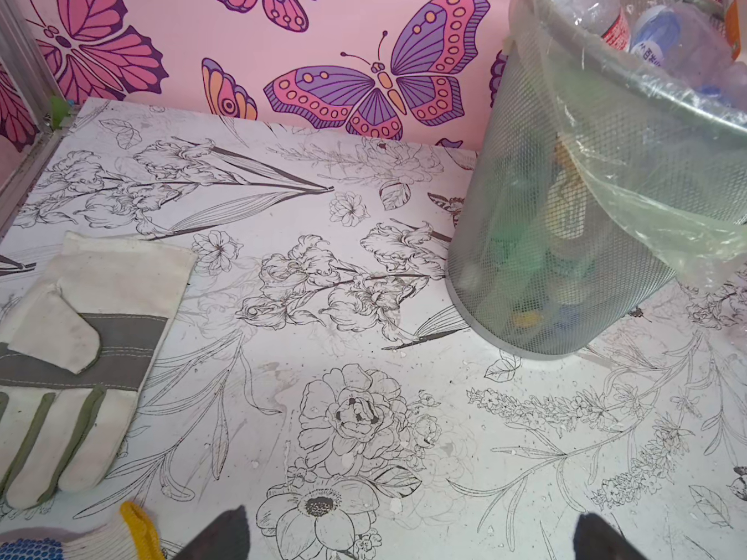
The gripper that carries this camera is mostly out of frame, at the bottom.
Looking at the image, how far left or right of the fingertips is the grey-and-white work glove at (30, 427)?
A: right: 30.5 centimetres
B: left: 30.5 centimetres

B: left: 30.5 centimetres

